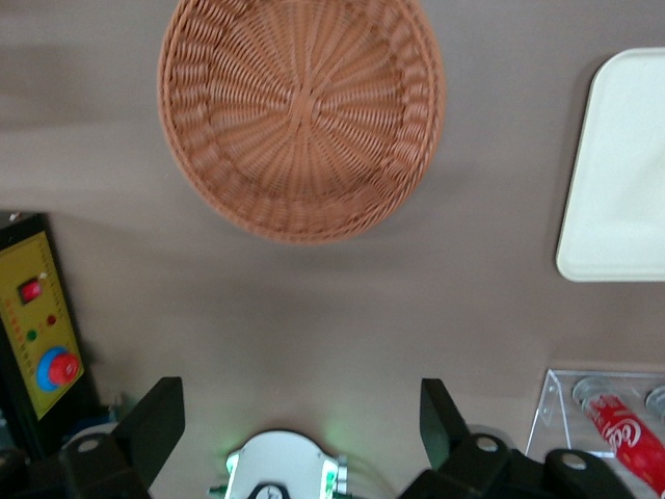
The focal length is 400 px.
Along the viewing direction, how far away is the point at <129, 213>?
52.3 centimetres
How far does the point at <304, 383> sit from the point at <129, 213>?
34.8 centimetres
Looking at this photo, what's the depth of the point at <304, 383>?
61.9 centimetres
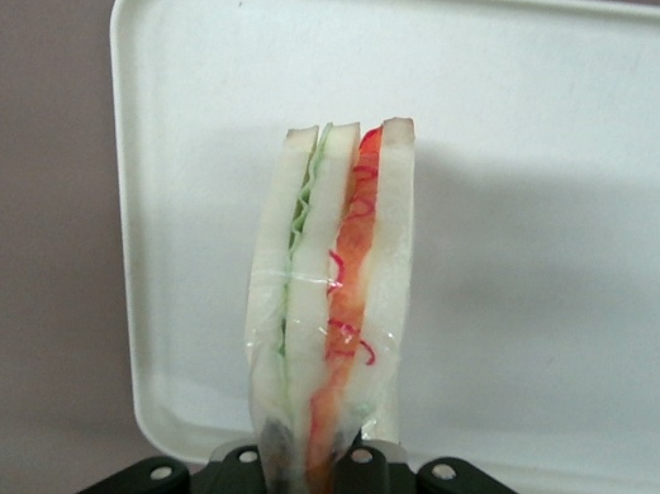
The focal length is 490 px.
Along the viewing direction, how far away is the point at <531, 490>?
28.4 centimetres
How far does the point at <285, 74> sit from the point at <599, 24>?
14.0 centimetres
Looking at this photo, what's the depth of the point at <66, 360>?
29.9 centimetres
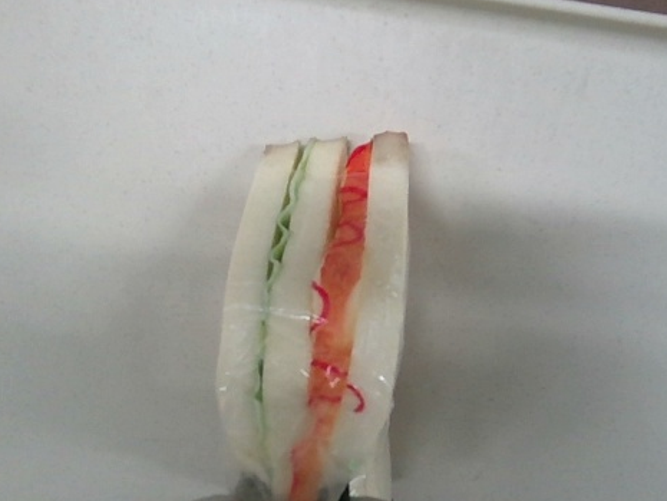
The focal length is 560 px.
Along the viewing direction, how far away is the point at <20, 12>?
19.1 centimetres
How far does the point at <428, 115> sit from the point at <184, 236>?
9.6 centimetres
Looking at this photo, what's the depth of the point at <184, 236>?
20.5 centimetres
